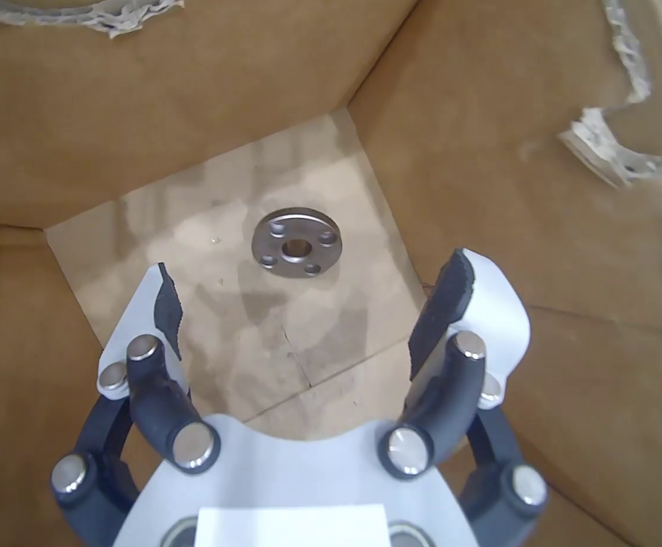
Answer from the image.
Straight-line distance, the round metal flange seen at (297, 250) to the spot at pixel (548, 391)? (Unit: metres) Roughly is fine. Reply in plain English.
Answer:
A string stretched from the round metal flange seen at (297, 250) to the spot at pixel (548, 391) would measure 0.16 m.
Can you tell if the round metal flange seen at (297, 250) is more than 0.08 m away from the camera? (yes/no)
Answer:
Yes
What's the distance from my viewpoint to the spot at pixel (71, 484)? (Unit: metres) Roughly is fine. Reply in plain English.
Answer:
The image puts the spot at pixel (71, 484) at a depth of 0.06 m.
